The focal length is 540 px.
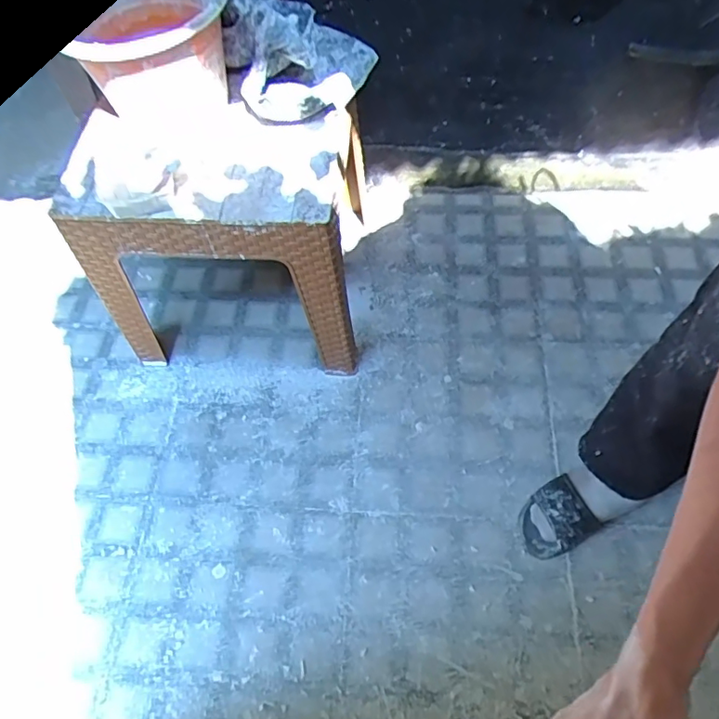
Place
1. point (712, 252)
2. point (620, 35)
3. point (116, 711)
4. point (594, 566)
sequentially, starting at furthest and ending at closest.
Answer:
point (712, 252)
point (620, 35)
point (594, 566)
point (116, 711)

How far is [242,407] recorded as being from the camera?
3.758 feet

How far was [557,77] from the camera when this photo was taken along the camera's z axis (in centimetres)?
119.2

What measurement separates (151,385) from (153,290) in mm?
253

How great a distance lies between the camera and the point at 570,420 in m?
1.137

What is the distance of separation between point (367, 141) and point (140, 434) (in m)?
0.841

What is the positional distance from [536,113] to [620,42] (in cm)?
21.6

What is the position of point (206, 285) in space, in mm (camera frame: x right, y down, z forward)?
(-361, -174, 1278)

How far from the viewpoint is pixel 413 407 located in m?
1.159

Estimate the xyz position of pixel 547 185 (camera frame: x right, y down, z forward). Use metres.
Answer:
(0.499, -0.462, 1.436)

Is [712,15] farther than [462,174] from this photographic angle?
No

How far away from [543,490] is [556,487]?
24 millimetres

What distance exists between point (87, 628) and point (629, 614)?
0.948 m

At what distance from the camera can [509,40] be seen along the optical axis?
1124 mm

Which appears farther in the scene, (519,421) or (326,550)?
(519,421)

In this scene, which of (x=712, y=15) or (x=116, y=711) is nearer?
(x=116, y=711)

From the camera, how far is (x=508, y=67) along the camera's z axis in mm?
1182

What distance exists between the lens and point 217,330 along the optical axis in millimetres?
1242

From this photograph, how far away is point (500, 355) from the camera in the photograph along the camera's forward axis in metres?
1.215

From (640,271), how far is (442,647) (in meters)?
0.972

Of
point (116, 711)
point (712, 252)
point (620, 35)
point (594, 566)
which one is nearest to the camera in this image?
point (116, 711)

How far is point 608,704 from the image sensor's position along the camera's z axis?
0.349 m

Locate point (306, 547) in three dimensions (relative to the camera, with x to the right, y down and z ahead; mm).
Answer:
(-100, 352, 1015)
